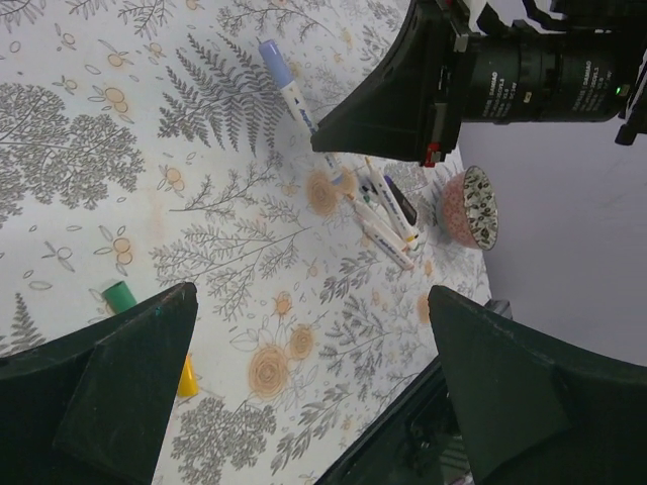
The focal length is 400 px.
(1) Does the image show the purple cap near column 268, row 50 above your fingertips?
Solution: Yes
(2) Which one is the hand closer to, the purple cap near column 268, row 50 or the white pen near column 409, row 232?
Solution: The purple cap
